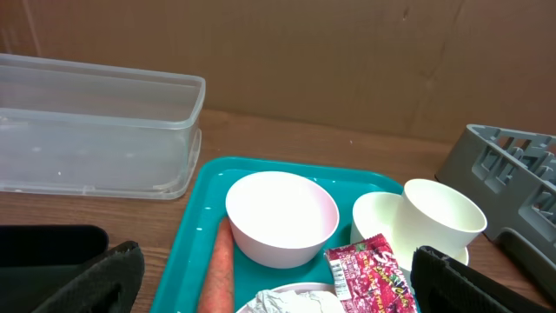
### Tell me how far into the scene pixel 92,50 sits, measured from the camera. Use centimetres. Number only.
56

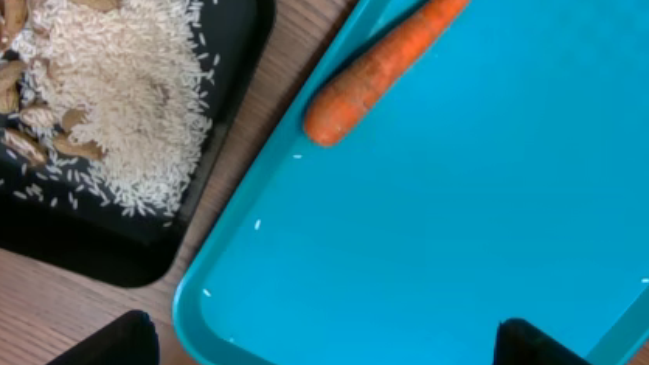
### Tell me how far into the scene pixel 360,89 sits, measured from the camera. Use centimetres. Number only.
27

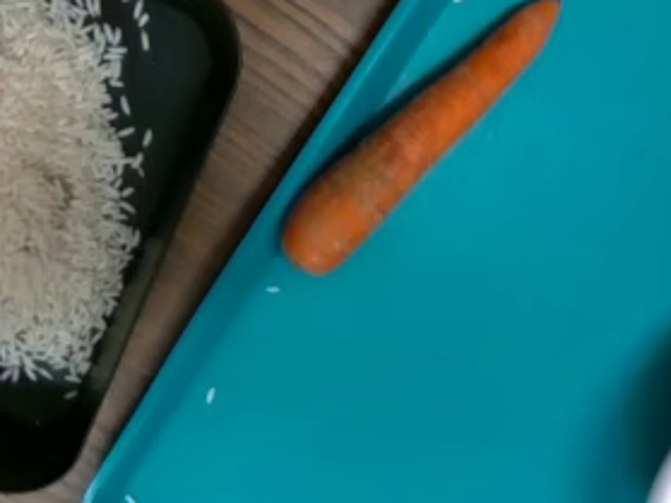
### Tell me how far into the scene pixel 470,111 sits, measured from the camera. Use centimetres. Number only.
28

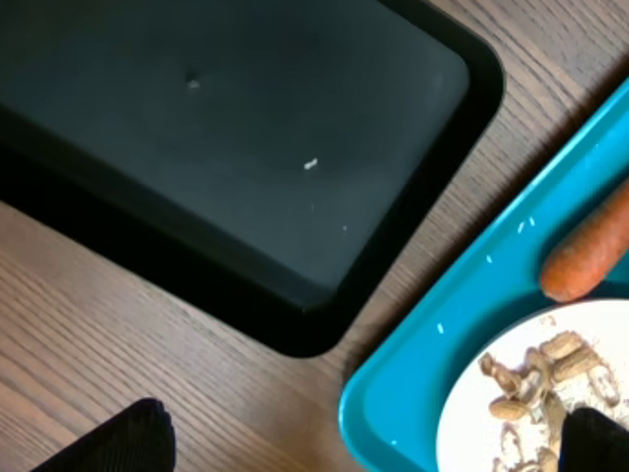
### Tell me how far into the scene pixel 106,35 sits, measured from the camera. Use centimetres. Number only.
31

